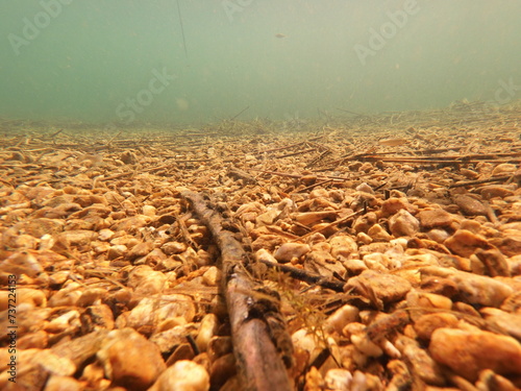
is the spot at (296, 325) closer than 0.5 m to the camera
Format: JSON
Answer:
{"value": true}
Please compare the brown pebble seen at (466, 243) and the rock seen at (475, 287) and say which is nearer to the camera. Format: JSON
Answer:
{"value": "rock"}
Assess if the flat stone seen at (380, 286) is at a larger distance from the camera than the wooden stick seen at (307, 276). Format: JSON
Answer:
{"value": false}
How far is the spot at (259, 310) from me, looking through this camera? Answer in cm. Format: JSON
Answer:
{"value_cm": 18.7}
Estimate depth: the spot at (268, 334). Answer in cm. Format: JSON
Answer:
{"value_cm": 17.5}
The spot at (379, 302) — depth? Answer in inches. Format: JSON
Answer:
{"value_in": 8.2}
